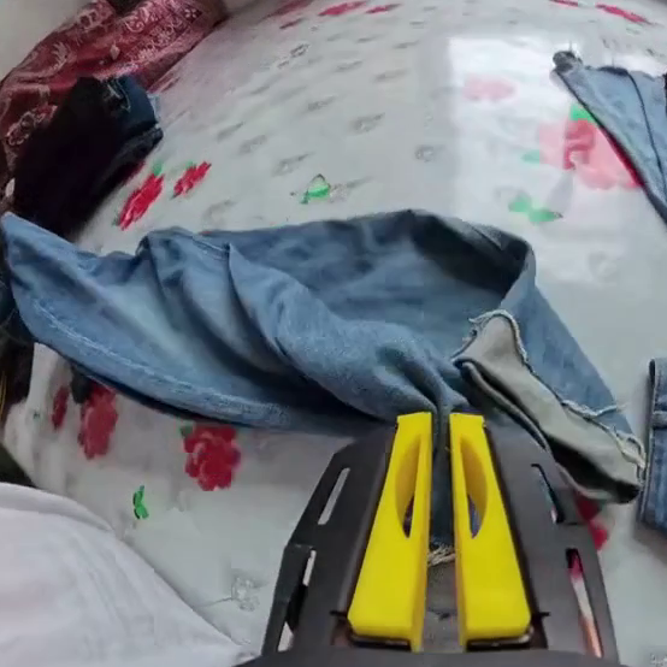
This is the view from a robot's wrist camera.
- which one is more distant the point at (242,533) or the point at (378,171)
- the point at (378,171)
- which one is more distant the point at (254,577) or the point at (432,645)
- the point at (254,577)
- Is the point at (619,175) in excess of 70 cm from the lens? Reply YES or NO.
- NO
- Looking at this photo, what's the depth of the point at (307,466)? [centimetres]
- 28.6 cm
